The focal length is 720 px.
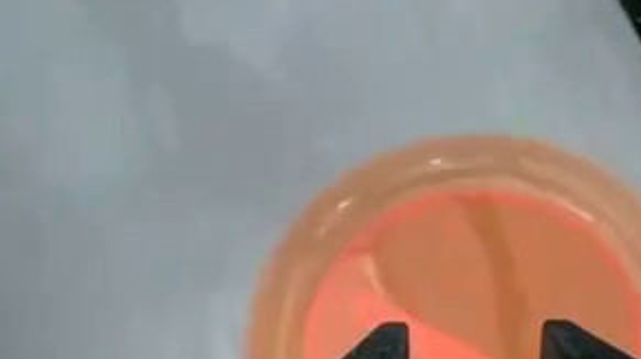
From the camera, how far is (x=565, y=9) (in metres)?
0.309

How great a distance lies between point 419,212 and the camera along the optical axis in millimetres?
277

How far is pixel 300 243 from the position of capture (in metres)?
0.286

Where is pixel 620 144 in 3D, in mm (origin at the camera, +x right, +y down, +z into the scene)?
(121, -14, 277)

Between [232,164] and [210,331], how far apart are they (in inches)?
2.82

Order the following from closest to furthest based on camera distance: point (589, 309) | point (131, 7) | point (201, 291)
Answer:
point (589, 309), point (201, 291), point (131, 7)

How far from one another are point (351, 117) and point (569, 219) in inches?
3.98

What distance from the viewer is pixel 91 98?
338 mm

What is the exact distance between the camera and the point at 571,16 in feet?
1.007

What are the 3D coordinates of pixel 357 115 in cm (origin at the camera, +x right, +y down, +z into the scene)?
(1.7, -2.7, 30.7)

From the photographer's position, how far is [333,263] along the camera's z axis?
27.7 cm

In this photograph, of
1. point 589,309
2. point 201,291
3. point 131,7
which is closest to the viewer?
point 589,309

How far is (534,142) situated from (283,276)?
114 mm

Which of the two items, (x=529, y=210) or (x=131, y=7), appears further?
(x=131, y=7)

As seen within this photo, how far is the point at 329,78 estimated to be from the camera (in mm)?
318

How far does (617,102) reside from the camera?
28.5cm

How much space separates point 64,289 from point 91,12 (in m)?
0.137

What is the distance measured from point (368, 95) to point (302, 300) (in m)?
0.094

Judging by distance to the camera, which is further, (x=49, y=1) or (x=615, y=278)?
(x=49, y=1)

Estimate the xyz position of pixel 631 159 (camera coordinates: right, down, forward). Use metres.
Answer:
(0.124, -0.008, 0.273)

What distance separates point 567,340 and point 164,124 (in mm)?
259

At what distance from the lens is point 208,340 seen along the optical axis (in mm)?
278

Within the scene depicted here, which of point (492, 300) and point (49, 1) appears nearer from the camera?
point (492, 300)
